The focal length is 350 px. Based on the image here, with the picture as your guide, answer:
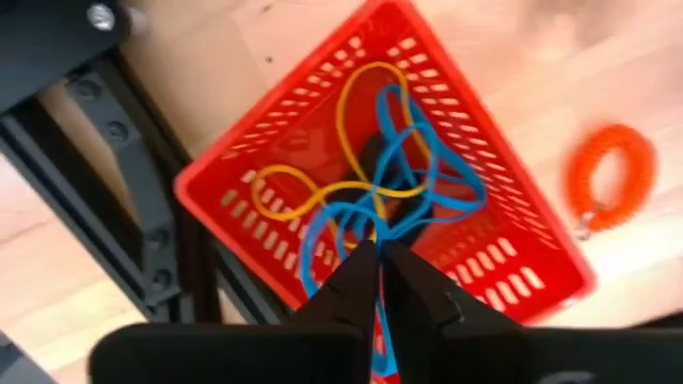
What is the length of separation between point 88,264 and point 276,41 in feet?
0.605

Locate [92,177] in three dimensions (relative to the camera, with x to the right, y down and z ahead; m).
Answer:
(-0.140, -0.010, 0.190)

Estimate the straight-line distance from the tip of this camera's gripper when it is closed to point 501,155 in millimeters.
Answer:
65

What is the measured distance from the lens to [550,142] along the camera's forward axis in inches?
7.29

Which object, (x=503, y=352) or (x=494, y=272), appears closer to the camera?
(x=503, y=352)

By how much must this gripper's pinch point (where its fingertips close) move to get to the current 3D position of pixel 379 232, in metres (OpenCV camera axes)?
(0.009, 0.001, 0.076)

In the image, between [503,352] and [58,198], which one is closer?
[503,352]

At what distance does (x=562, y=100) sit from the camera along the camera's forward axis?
17.7cm

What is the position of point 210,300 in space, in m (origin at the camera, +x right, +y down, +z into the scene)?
(-0.062, 0.049, 0.160)

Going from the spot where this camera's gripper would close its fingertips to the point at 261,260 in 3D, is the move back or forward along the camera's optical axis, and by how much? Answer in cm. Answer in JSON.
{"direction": "forward", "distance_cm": 4.2}

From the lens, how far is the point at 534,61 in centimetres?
17.0

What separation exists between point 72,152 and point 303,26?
141 mm

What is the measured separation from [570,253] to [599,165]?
7.5 centimetres

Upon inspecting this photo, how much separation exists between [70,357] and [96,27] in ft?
0.776

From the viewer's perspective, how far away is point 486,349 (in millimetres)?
43

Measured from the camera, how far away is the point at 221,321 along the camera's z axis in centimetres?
16.6

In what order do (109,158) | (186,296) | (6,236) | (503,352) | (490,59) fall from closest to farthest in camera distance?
(503,352) < (186,296) < (490,59) < (109,158) < (6,236)

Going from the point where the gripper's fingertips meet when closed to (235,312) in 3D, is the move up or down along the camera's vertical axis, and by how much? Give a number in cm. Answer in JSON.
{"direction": "down", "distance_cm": 5.9}

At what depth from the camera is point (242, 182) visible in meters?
0.174

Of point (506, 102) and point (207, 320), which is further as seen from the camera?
point (506, 102)

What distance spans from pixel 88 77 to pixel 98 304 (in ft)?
0.515

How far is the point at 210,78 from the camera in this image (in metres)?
0.176

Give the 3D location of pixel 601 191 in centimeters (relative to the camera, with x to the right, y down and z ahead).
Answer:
(14.7, -0.2, 19.5)

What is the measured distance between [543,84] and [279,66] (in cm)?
13.5

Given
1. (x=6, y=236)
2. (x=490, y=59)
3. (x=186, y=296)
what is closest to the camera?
(x=186, y=296)

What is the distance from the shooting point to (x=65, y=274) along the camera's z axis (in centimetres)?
22.2

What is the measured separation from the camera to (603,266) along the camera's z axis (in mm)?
214
